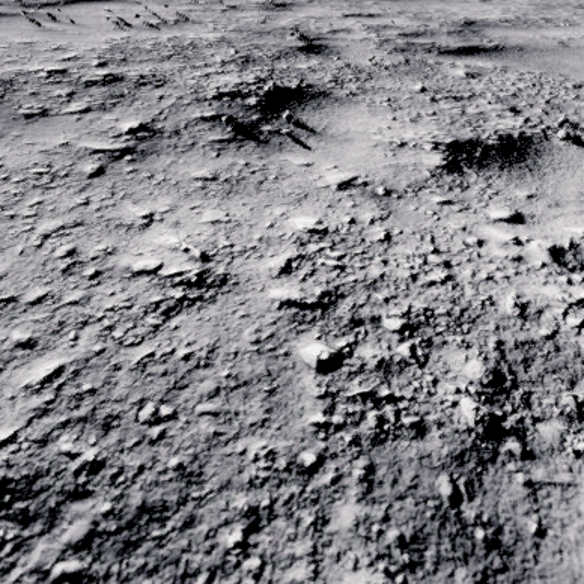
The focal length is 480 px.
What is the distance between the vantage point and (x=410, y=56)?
3.57m

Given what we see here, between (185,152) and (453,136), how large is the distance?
1215mm

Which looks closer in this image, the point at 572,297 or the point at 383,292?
the point at 383,292

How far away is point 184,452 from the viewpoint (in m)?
0.81

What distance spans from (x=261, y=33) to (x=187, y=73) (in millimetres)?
1490

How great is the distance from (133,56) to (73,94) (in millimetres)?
855

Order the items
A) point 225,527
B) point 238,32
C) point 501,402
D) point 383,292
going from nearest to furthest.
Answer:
point 225,527 < point 501,402 < point 383,292 < point 238,32

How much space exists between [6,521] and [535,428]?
90 centimetres

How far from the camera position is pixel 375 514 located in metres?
0.78

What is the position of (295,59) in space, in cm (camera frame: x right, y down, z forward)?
(1, -159, 321)

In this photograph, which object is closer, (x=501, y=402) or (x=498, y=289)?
(x=501, y=402)

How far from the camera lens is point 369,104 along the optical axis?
254 cm

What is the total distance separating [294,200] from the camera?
158 centimetres

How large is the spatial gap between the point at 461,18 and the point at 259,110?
459 cm

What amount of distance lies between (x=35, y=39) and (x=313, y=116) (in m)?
2.23

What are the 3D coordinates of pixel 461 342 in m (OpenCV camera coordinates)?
(0.36, 0.10, 1.13)

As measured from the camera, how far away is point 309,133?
2114 millimetres

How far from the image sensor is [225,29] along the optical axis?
3941 mm

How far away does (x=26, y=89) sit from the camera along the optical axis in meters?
2.23

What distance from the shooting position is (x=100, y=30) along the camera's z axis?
11.3ft

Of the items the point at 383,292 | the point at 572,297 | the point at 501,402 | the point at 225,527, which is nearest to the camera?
the point at 225,527

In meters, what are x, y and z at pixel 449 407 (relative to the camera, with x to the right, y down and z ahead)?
(0.29, 0.21, 0.97)

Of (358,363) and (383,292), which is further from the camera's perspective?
(383,292)
